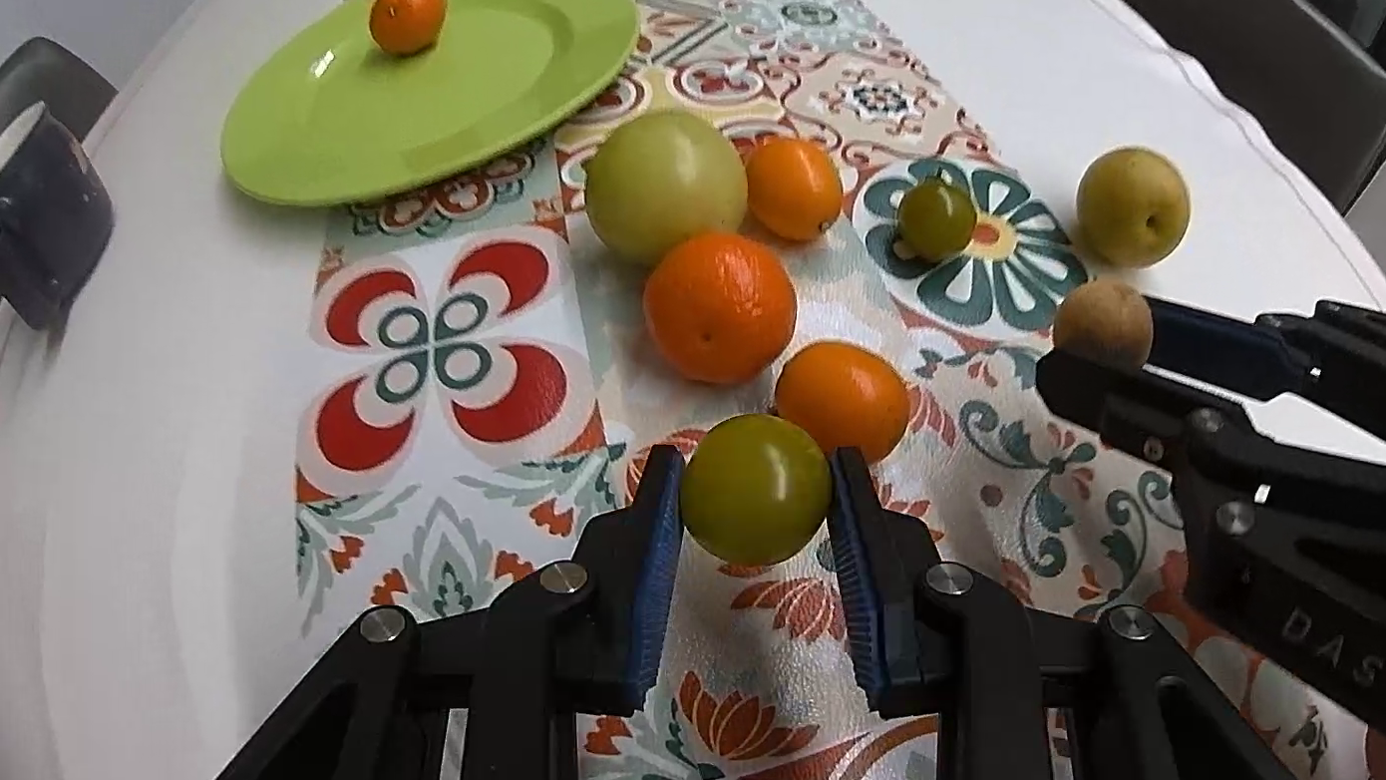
1. Measure the width of the green tomato @ [753, 493] from the image.
~26mm
2. Which sits closer to the camera, the green tomato @ [753, 493] or the green plate @ [338, 119], in this frame?
the green tomato
